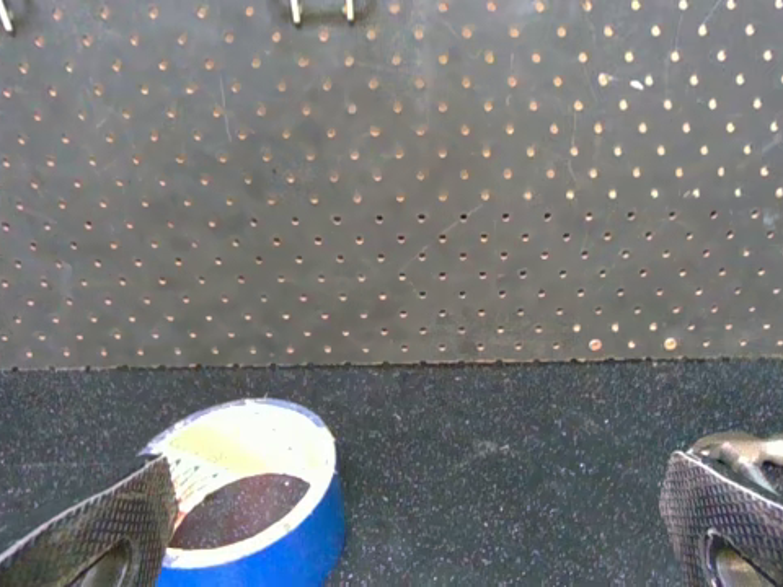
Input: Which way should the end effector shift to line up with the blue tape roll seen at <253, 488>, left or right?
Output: I'm going with left.
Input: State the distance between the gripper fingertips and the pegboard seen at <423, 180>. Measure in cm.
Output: My estimate: 23.6 centimeters.
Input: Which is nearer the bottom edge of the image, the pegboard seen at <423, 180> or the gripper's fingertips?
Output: The gripper's fingertips are nearer the bottom of the image than the pegboard seen at <423, 180>.
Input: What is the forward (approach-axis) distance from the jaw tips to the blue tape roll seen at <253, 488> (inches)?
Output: That'd be 4.9 inches.
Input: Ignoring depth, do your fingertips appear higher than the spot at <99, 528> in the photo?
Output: Yes.
